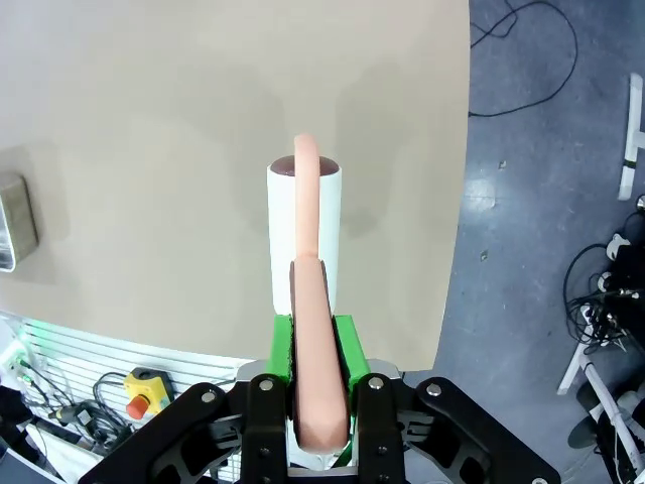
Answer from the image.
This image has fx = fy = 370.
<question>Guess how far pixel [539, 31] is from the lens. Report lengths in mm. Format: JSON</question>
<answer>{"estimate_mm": 914}</answer>
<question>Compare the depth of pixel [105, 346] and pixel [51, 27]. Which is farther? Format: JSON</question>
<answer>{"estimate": "pixel [105, 346]"}</answer>
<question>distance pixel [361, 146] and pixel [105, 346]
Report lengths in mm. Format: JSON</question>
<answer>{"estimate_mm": 661}</answer>
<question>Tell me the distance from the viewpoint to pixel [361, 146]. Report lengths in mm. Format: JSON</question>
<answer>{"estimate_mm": 303}</answer>
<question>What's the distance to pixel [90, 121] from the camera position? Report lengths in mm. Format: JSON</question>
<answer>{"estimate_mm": 324}</answer>
